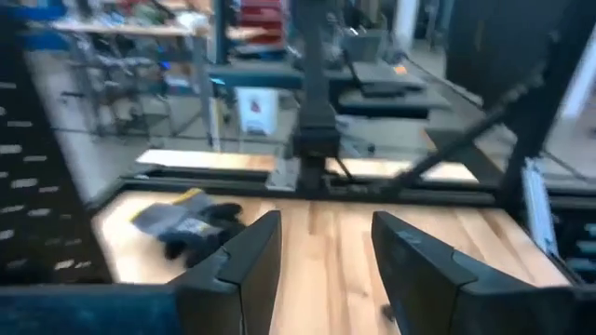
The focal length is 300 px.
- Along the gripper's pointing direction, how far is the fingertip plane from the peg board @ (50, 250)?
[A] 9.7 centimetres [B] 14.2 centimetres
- [A] 9.7 centimetres
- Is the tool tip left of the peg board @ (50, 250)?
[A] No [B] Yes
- [A] No
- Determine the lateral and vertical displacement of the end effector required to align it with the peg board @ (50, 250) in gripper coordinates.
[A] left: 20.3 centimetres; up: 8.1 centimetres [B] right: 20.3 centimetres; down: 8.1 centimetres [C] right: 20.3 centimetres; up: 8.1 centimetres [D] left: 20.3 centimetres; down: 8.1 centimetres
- [D] left: 20.3 centimetres; down: 8.1 centimetres
